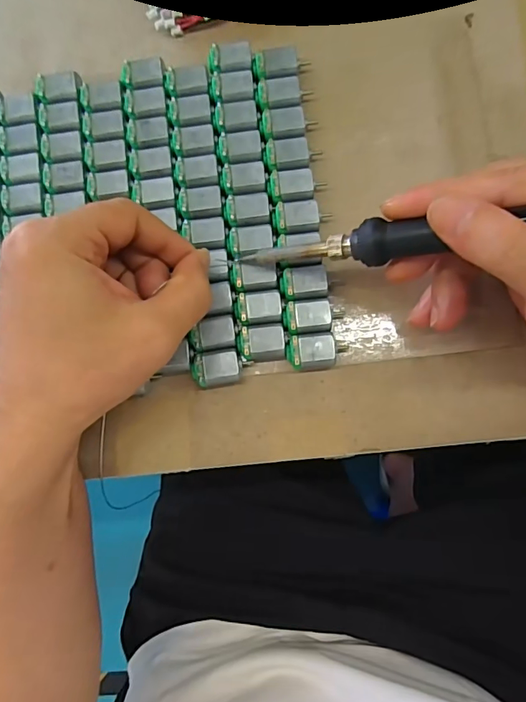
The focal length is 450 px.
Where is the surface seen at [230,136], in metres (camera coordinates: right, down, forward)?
(-0.019, -0.127, 0.269)

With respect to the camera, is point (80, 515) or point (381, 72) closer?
point (80, 515)

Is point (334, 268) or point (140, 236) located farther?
point (334, 268)

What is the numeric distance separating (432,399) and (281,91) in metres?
0.200

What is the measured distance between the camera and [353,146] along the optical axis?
0.275 metres

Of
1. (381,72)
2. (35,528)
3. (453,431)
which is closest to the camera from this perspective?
(35,528)

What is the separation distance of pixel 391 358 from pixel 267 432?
0.083 metres

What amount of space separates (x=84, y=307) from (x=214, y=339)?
0.275 feet

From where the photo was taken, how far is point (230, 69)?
0.274 metres

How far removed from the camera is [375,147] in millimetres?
273

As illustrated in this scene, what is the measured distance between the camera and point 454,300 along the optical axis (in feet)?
0.731

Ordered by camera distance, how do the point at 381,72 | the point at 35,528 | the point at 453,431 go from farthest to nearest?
the point at 381,72 > the point at 453,431 > the point at 35,528

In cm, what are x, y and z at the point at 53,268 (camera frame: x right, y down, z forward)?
(-8.5, -3.3, 18.3)

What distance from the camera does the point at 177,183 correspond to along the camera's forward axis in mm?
269

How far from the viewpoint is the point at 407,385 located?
0.257 meters

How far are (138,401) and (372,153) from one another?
205mm

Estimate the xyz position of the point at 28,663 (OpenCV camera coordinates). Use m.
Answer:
(-0.124, 0.165, 0.240)

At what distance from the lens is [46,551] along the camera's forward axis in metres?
0.232

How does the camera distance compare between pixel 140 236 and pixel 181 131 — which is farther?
pixel 181 131

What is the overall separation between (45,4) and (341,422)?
33.5 centimetres

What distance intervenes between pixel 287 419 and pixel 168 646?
250 mm

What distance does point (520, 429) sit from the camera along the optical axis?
252 mm

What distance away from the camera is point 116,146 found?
27.4cm
